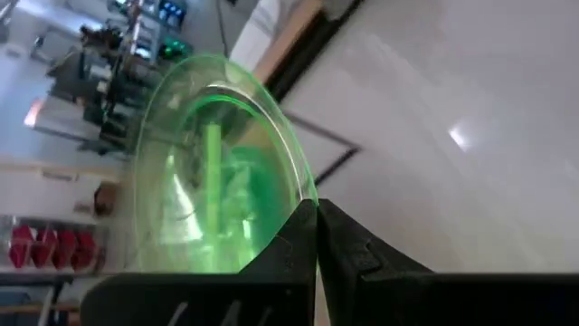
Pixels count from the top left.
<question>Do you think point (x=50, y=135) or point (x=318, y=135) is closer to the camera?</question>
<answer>point (x=318, y=135)</answer>
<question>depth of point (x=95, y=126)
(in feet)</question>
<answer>roughly 17.2 ft</answer>
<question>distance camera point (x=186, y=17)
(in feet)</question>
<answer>roughly 16.2 ft</answer>
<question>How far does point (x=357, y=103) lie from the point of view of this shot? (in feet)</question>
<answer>roughly 1.4 ft</answer>
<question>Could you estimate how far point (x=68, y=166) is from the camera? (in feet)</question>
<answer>roughly 17.3 ft</answer>
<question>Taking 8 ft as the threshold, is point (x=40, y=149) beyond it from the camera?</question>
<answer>yes</answer>
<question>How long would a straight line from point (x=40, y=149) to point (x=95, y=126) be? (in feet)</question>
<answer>roughly 3.0 ft</answer>
